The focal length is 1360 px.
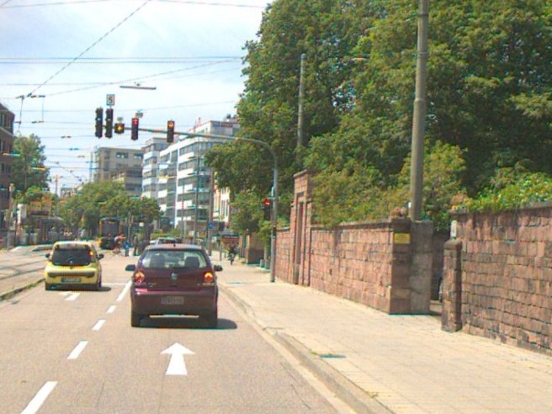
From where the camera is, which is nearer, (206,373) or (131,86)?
(206,373)

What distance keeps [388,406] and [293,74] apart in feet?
178

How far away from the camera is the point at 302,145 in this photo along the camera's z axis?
6604 centimetres

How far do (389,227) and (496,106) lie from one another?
2270 centimetres

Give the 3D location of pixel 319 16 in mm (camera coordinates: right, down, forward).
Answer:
(2026, -8637, 64994)

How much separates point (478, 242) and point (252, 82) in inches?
1741

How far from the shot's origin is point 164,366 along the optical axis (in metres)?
16.3

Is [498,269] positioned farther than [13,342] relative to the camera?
Yes

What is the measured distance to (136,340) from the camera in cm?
2037

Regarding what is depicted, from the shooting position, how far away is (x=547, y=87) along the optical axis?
167 ft

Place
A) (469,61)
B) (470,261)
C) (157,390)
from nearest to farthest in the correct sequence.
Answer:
(157,390) < (470,261) < (469,61)

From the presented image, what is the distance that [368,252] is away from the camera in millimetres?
32480

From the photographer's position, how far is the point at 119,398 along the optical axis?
1283 centimetres

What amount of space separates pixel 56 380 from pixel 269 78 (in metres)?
52.2

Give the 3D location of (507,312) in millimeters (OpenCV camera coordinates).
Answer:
(3487, 1517, 20629)

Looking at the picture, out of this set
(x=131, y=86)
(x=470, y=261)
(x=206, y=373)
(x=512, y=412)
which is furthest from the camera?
(x=131, y=86)

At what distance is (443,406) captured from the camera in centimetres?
1164

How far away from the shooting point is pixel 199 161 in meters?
67.1

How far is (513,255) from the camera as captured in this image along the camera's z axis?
20.5m

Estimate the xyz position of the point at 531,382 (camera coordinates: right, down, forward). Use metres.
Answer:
(2.61, 1.71, 13.98)

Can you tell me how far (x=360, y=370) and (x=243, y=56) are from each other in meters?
55.4

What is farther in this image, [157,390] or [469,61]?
[469,61]

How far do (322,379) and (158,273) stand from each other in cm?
956
